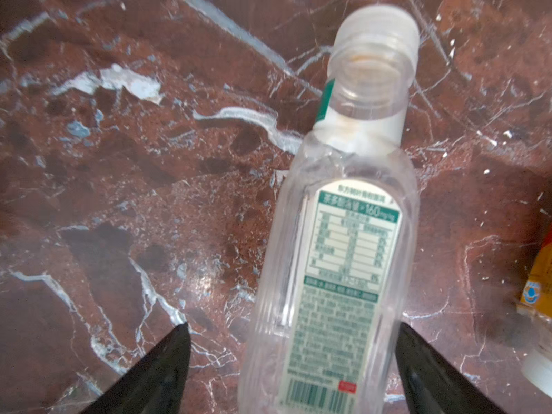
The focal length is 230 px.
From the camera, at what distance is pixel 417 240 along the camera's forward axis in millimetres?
143

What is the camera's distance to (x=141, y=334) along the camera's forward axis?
145mm

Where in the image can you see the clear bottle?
(338,251)

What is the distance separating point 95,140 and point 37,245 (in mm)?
64

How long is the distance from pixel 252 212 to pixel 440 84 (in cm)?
13.4

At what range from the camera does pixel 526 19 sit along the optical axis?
131mm

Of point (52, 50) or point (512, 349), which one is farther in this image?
point (512, 349)

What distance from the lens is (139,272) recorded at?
142 millimetres

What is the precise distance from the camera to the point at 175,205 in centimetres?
13.8

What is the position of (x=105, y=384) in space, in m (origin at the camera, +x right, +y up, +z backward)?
(-0.102, -0.100, -0.148)

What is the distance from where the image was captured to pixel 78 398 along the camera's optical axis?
14.9cm

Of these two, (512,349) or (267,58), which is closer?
(267,58)

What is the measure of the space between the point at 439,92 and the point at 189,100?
5.79 inches

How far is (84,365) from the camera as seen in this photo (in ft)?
0.481

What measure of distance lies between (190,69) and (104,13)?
0.161 ft

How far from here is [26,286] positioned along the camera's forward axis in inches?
5.57

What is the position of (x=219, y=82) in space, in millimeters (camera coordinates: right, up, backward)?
(-31, 65, -132)
